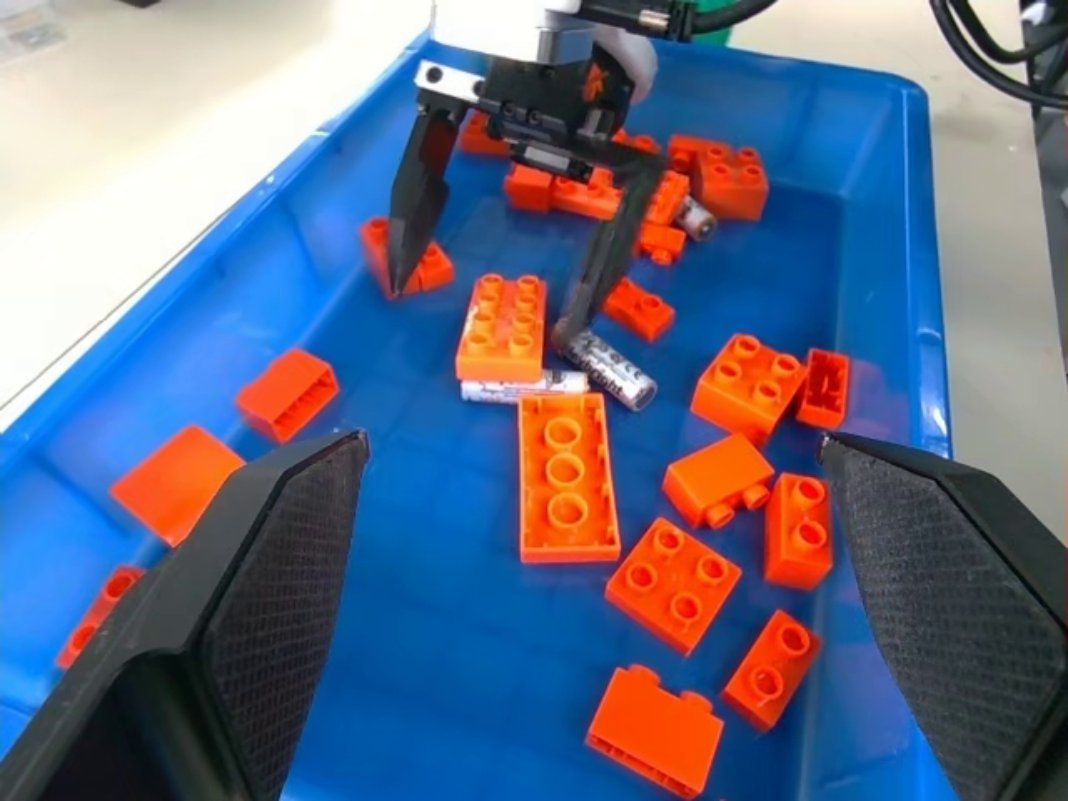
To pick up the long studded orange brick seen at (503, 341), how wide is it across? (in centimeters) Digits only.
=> 2.8
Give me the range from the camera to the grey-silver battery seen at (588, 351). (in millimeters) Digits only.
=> 238
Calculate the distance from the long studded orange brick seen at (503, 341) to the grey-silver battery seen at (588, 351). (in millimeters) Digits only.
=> 31
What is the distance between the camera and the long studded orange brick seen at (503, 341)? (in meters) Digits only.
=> 0.232
